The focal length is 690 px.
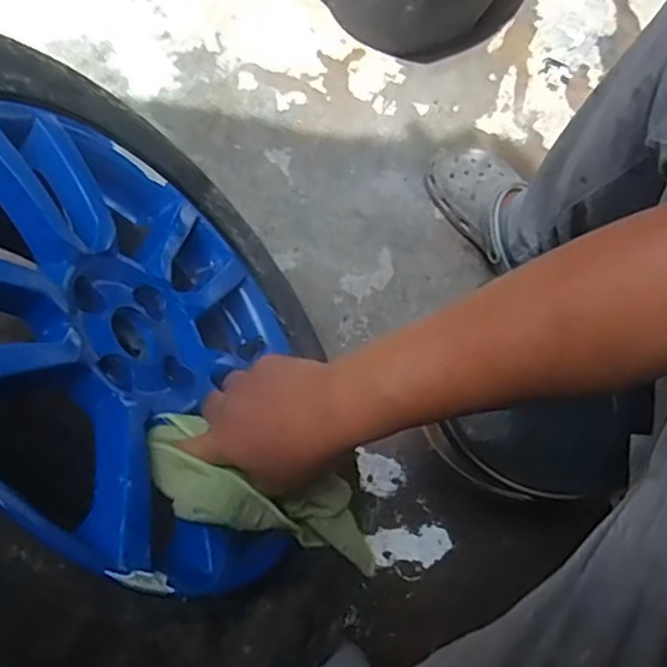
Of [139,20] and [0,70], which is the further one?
[139,20]

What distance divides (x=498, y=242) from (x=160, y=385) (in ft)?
1.740

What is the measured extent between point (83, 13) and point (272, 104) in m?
0.391

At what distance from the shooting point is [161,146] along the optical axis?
2.445ft

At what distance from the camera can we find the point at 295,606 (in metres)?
0.531

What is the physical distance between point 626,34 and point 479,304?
37.88 inches

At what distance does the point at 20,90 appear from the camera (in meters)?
0.587

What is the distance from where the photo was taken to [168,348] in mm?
614

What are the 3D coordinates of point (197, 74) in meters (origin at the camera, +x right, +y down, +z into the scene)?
(-0.222, -0.422, 1.123)

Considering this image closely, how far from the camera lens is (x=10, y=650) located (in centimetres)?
34.4

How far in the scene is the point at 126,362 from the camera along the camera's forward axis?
55.9 cm

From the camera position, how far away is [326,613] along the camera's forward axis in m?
0.563

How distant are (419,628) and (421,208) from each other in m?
0.578

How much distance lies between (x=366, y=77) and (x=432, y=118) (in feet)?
0.433

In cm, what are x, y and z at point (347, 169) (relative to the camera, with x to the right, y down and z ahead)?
(2.1, -25.4, 107.0)

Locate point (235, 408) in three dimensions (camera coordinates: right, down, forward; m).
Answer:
(-0.070, 0.053, 0.491)

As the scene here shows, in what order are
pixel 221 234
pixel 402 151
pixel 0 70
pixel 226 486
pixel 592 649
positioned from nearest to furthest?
1. pixel 592 649
2. pixel 226 486
3. pixel 0 70
4. pixel 221 234
5. pixel 402 151

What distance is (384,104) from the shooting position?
110.6 cm

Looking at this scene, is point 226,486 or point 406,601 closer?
point 226,486

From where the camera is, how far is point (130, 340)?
0.620 metres

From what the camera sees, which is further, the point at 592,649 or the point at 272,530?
the point at 272,530

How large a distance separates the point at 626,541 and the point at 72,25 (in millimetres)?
1180

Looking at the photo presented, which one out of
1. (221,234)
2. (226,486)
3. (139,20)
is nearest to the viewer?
(226,486)
